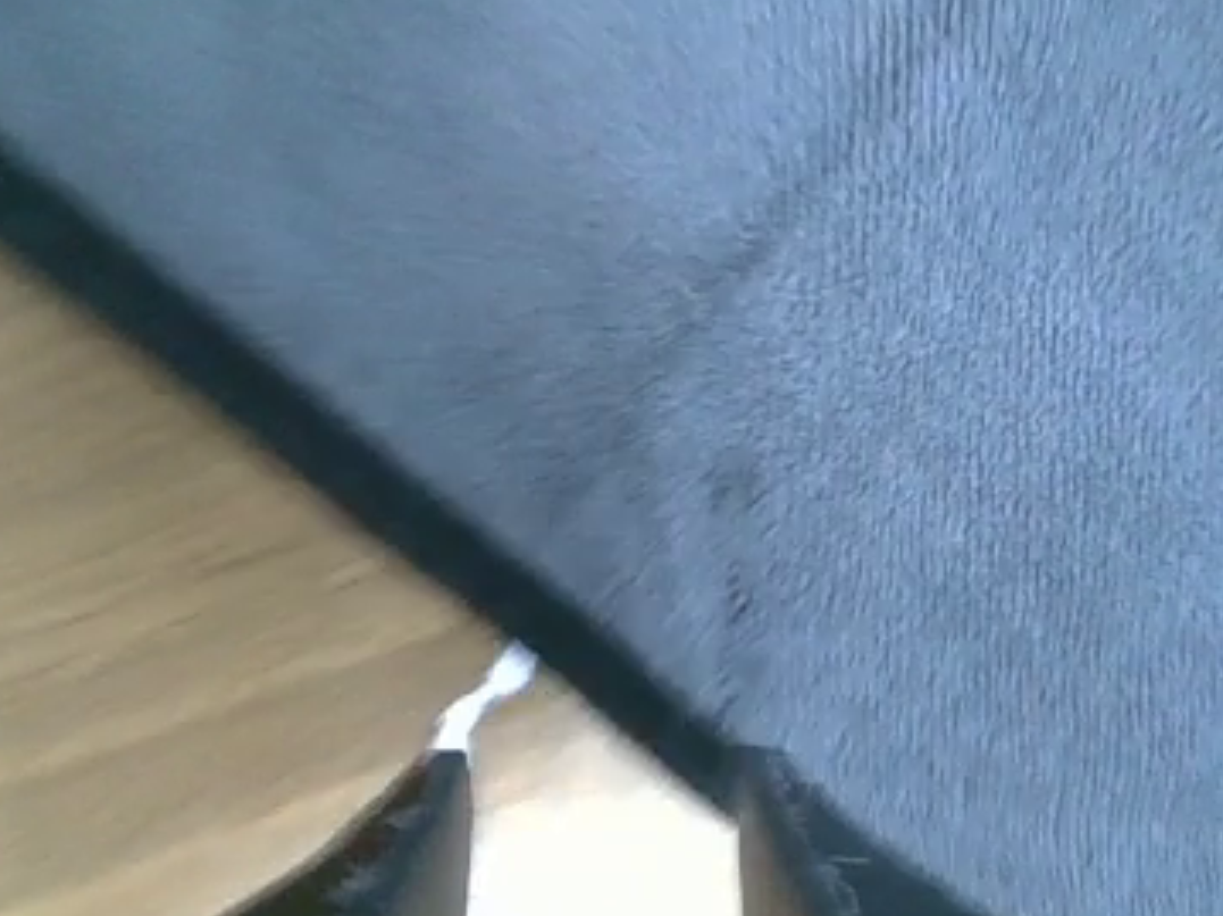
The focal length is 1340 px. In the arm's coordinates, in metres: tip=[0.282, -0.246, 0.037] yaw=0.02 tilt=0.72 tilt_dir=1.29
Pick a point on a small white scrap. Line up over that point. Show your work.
Small white scrap: at (516, 665)
Spot straight below the gripper: (544, 700)
Offset right in the image ≈ -0.004 m
Offset up in the image ≈ 0.005 m
Image right, in the arm's axes = (cos(yaw), sin(yaw)) = (cos(0.02), sin(0.02)) = (1.000, 0.020)
Image up, in the arm's axes = (-sin(yaw), cos(yaw)) = (-0.020, 1.000)
Move = offset right × image right + offset up × image up = -0.004 × (1.000, 0.020) + 0.005 × (-0.020, 1.000) = (-0.004, 0.005) m
Goal = tip + move = (0.282, -0.246) + (-0.004, 0.005) = (0.278, -0.241) m
Distance to move = √((-0.004)² + 0.005²) = 0.006 m
Already lined up (within 0.02 m)? 0.006 < 0.02, so yes
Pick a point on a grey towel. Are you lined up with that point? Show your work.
Grey towel: at (1016, 304)
Spot straight below the gripper: (544, 700)
Offset right in the image ≈ 0.066 m
Offset up in the image ≈ 0.051 m
Image right, in the arm's axes = (cos(yaw), sin(yaw)) = (cos(0.02), sin(0.02)) = (1.000, 0.020)
Image up, in the arm's axes = (-sin(yaw), cos(yaw)) = (-0.020, 1.000)
Move = offset right × image right + offset up × image up = 0.066 × (1.000, 0.020) + 0.051 × (-0.020, 1.000) = (0.065, 0.052) m
Goal = tip + move = (0.282, -0.246) + (0.065, 0.052) = (0.347, -0.194) m
Distance to move = √(0.065² + 0.052²) = 0.083 m
Lined up (within 0.02 m)? 0.083 ≥ 0.02, so no
